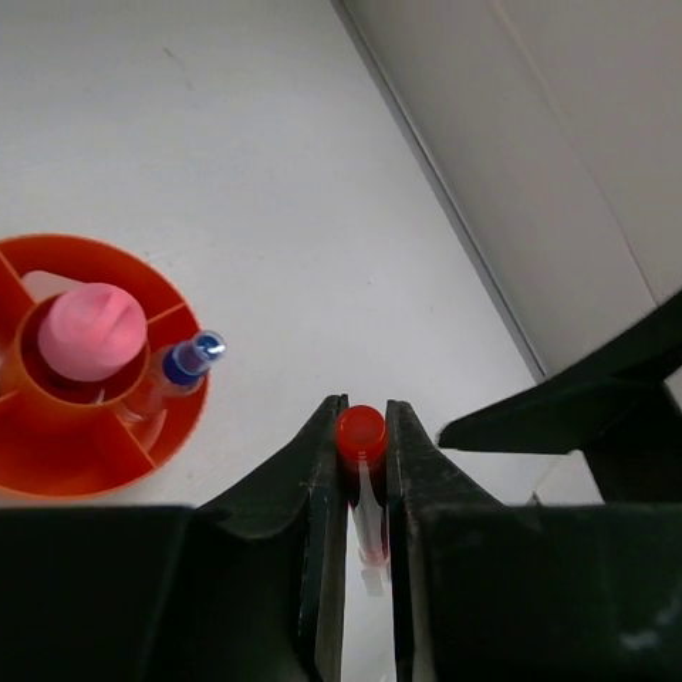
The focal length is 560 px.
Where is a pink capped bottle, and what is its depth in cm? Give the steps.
Pixel: (95, 331)
Opposite edges: (57, 373), (126, 292)
Span in the image = sqrt((126 - 57)^2 + (373 - 292)^2) = 106 px
Physical span: about 5.1 cm
Depth = focal length * physical span / span in the image = 560 * 5.1 / 106 = 26.9 cm
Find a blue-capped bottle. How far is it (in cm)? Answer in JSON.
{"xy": [183, 363], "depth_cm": 29.1}
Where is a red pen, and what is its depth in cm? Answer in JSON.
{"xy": [363, 434], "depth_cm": 11.0}
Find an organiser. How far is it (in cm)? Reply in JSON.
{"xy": [41, 458], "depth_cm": 32.9}
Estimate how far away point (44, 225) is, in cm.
39.6
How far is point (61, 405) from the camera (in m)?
0.269
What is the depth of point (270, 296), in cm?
50.2
